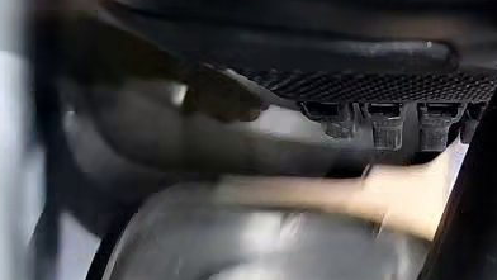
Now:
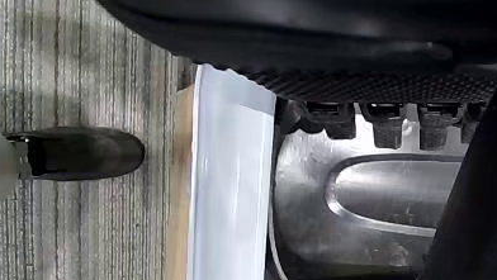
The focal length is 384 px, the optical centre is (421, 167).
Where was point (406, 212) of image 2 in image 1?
hidden
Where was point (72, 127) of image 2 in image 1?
out of view
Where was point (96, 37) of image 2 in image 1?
out of view
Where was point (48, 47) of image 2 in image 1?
out of view
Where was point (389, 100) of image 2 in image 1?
on the gripper
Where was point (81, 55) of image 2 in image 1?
out of view
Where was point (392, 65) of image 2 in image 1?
on the gripper
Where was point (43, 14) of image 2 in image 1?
out of view
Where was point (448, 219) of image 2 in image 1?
on the gripper
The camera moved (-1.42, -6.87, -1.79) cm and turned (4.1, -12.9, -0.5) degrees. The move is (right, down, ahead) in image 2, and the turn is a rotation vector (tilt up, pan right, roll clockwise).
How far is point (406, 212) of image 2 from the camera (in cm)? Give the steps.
Same point in image 1: hidden, so can't triangulate
Depth by eye ≈ 28.1 cm
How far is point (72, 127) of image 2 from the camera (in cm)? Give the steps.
Same point in image 1: out of view, so can't triangulate
Depth by eye ≈ 49.2 cm
